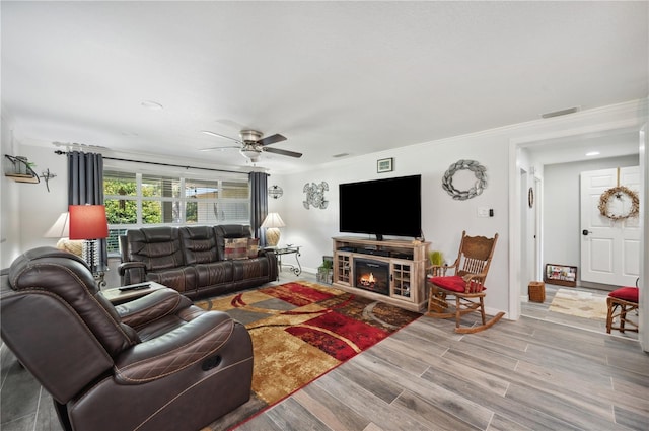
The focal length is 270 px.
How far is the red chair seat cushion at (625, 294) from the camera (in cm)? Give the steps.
Endpoints: (609, 293), (638, 299)
True span ≈ 31.1 cm
Apparent span = √((638 - 609)² + (299 - 293)²) = 30 px
Distance = focal length · true span / apparent span = 270 · 31.1 / 30 = 279.9 cm
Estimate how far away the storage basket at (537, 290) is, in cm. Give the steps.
Endpoints: (536, 281), (536, 303)
True span ≈ 31.8 cm
Apparent span = 303 - 281 = 22 px
Distance = focal length · true span / apparent span = 270 · 31.8 / 22 = 390.3 cm
